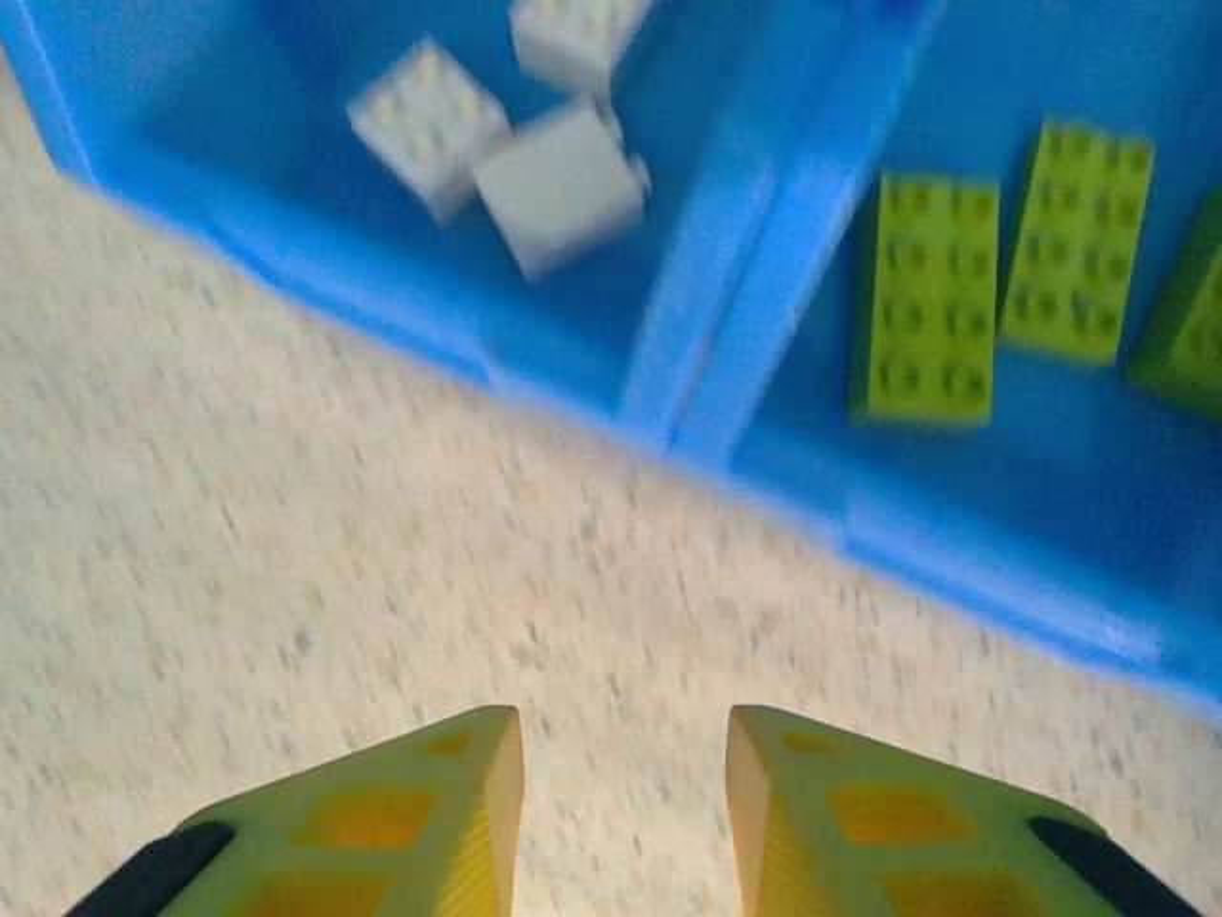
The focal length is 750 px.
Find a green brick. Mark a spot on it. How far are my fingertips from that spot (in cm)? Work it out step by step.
Where the fingertips would meet: at (624, 744), depth ≈ 9.3 cm
Green brick: at (1075, 253), depth ≈ 20.1 cm
Forward = object depth - fingertip depth = 20.1 - 9.3 = 10.8 cm
Right of the fingertips ≈ 12.4 cm
Down from the fingertips ≈ -9.3 cm
Straight-line distance = sqrt(forward^2 + right^2 + down^2) = sqrt(10.8^2 + 12.4^2 + (-9.3)^2) = 18.9 cm
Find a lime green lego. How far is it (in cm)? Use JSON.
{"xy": [1177, 363], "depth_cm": 18.9}
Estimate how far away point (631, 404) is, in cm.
15.0
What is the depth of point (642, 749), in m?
0.200
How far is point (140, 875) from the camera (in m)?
0.056
